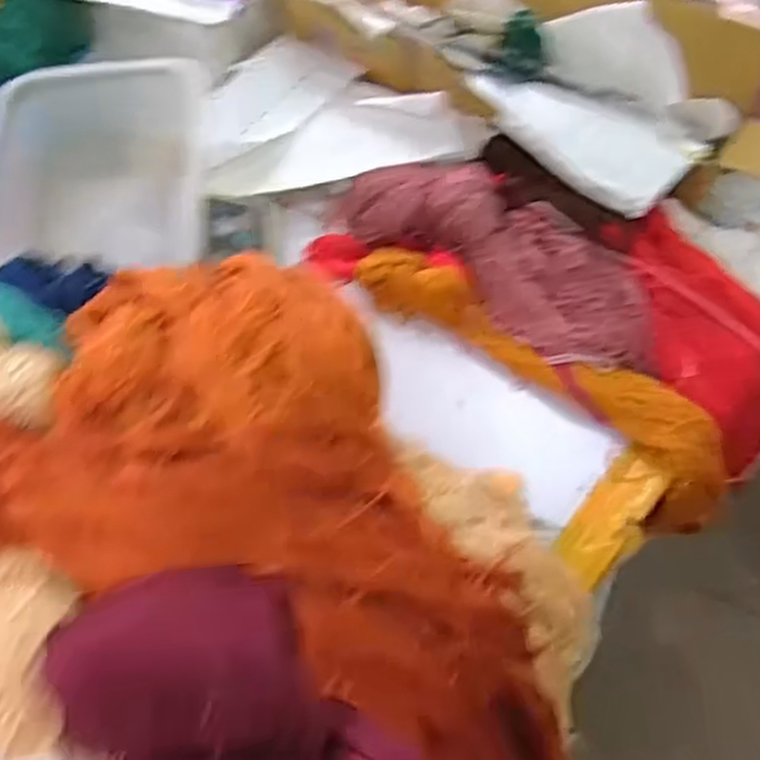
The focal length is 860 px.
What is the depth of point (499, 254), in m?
0.751
